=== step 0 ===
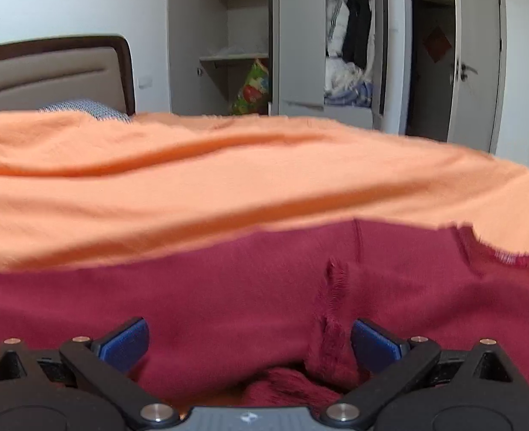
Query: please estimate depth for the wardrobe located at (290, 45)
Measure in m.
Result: 2.53
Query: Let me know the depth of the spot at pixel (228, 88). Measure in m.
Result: 3.46
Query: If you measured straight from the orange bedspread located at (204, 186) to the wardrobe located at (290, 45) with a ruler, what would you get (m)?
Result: 2.64
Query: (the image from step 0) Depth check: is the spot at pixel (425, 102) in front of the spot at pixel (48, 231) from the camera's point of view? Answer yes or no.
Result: No.
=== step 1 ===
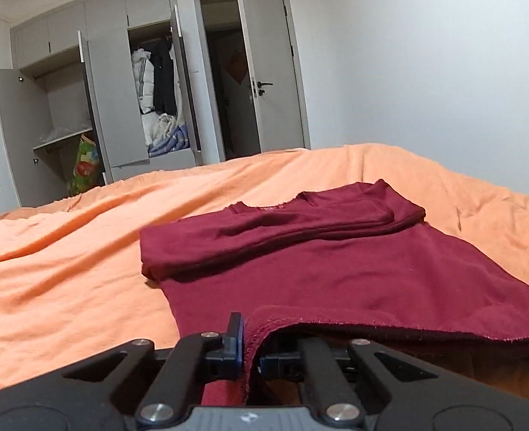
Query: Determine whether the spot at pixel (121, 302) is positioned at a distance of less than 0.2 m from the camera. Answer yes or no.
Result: No.
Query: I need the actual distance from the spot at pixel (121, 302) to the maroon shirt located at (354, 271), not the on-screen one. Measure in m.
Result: 0.28
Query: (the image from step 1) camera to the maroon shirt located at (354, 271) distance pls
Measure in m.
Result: 0.34
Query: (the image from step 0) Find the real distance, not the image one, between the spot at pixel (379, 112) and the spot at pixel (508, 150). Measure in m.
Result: 1.24
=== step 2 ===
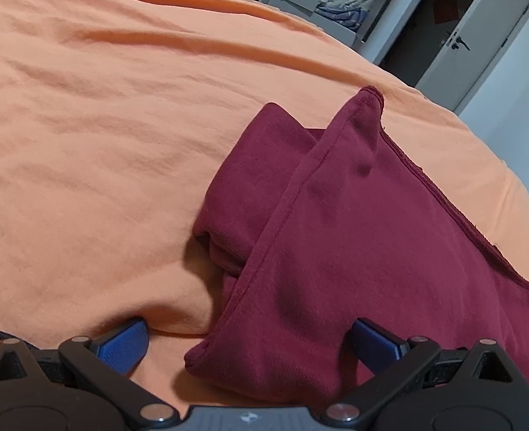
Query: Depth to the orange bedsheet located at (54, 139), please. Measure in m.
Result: 0.16
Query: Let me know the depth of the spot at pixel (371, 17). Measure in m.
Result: 2.27
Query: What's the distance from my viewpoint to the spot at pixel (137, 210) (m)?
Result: 0.16
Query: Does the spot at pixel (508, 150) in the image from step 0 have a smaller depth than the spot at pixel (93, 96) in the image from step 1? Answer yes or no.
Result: Yes.
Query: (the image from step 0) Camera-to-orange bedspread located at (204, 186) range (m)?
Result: 0.36
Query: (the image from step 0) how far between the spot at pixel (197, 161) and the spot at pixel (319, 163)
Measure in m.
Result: 0.17
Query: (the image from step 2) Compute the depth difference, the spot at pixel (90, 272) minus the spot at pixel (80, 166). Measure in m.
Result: -0.03
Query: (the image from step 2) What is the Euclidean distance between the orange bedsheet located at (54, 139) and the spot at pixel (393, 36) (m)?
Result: 2.97
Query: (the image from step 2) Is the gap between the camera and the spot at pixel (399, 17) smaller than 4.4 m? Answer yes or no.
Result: Yes.
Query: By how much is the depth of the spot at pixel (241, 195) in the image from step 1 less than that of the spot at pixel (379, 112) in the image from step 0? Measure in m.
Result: 1.77
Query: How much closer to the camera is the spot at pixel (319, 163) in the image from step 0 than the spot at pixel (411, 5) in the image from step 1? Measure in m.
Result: 1.09
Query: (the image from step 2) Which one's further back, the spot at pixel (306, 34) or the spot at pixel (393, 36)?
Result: spot at pixel (393, 36)
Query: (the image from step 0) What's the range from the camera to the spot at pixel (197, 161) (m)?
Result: 0.45
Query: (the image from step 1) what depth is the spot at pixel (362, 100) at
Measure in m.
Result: 2.58
